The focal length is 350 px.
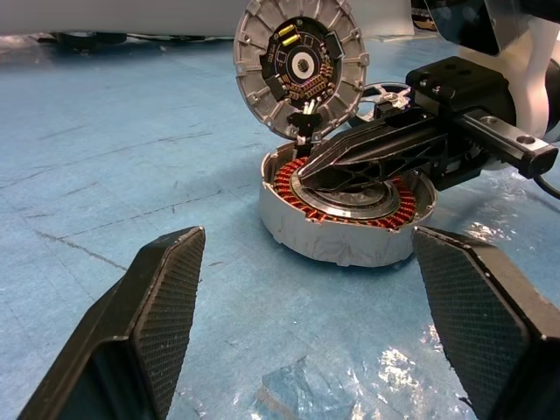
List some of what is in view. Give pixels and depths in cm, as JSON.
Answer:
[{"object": "lid", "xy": [301, 66], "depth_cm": 20.7}, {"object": "motor housing", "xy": [349, 213], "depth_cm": 16.3}]

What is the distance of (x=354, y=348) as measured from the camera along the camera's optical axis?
0.449ft

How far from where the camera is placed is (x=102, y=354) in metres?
0.058

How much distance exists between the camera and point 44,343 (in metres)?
0.126

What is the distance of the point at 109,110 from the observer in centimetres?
31.8

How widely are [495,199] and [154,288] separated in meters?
0.255

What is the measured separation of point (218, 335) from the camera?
0.445ft

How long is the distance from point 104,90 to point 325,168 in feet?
0.996

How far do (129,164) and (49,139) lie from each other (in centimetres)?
7.6

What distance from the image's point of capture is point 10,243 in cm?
16.6

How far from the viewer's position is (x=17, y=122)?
0.279 meters

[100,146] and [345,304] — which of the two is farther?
[100,146]

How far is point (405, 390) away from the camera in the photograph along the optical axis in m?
0.124

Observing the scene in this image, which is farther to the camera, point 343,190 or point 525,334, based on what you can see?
point 343,190

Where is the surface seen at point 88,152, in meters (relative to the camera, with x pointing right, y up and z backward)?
(-0.139, 0.046, -0.249)

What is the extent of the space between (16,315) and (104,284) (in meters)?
0.033

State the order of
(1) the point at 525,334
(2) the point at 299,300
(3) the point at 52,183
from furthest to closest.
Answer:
(3) the point at 52,183
(2) the point at 299,300
(1) the point at 525,334

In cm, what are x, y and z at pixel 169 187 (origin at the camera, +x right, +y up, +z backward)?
(-7.1, 1.8, -22.0)
